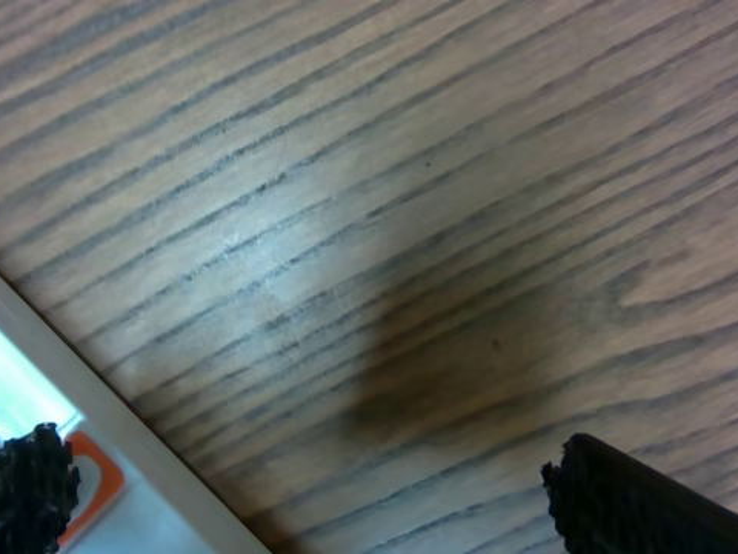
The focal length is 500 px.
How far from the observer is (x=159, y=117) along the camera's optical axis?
11.9 cm

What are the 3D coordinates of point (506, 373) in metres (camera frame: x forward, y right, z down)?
(0.125, 0.033, 0.023)

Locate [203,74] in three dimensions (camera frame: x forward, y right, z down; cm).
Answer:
(12.0, -4.1, -5.0)

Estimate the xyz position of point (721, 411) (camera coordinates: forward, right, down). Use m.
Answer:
(0.128, 0.085, 0.033)

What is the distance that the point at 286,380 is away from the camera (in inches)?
4.77

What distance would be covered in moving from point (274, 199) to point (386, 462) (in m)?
0.070

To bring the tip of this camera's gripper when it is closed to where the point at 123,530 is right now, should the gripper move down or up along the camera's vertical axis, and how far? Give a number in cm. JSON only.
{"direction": "down", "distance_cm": 1.7}

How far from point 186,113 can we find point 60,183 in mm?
36

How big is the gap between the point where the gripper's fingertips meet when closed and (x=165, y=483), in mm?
38

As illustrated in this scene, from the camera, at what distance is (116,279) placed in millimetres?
119

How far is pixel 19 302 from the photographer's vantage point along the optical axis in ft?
0.371

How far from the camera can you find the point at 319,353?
0.399ft

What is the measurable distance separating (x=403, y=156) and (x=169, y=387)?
81mm

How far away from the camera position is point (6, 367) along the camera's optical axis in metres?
0.097

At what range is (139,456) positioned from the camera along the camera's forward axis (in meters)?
0.105

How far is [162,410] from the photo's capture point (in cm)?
11.9

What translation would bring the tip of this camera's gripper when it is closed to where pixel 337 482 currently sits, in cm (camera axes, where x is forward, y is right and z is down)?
(2.8, 0.2, 1.6)

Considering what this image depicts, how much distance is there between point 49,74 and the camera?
0.385 feet

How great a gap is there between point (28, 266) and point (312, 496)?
9.1 cm

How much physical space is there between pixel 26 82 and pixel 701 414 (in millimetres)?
186

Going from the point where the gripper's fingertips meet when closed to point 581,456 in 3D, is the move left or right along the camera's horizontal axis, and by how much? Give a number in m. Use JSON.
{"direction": "right", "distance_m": 0.047}
